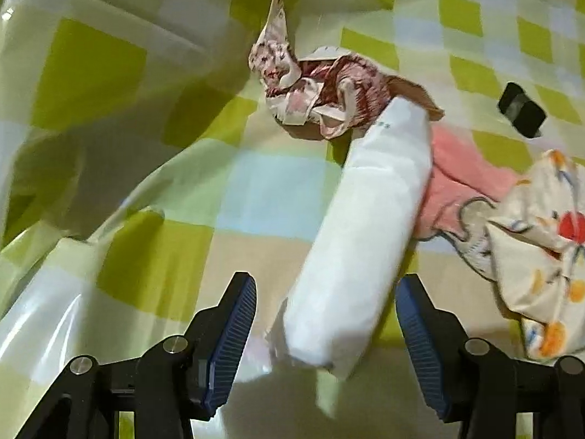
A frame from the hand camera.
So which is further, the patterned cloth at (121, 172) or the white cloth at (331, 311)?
The patterned cloth
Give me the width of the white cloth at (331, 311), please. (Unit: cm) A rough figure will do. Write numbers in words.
Four centimetres
